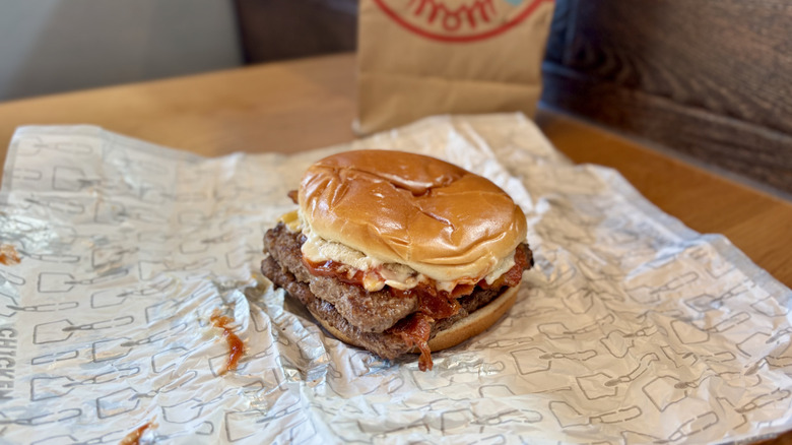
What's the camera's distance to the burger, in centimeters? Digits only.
30.5
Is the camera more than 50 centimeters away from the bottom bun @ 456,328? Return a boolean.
false
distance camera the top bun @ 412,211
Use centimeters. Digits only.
32.3
